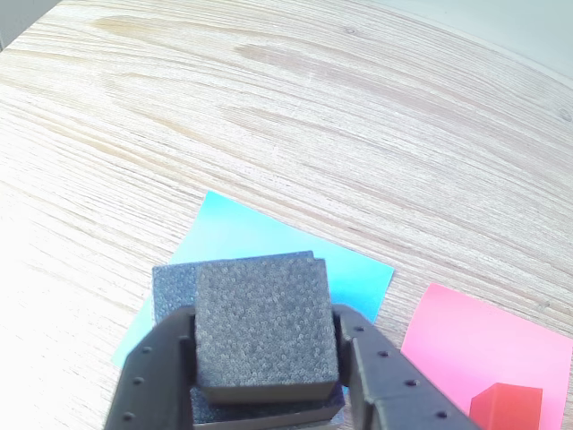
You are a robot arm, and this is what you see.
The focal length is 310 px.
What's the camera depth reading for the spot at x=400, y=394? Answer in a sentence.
It's about 0.081 m away.
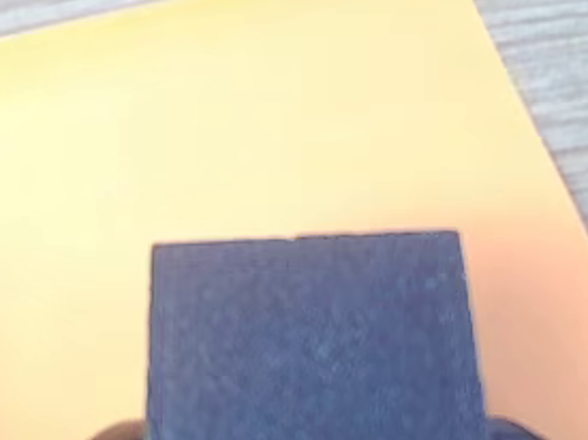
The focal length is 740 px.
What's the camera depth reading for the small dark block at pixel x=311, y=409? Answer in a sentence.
It's about 0.109 m away.
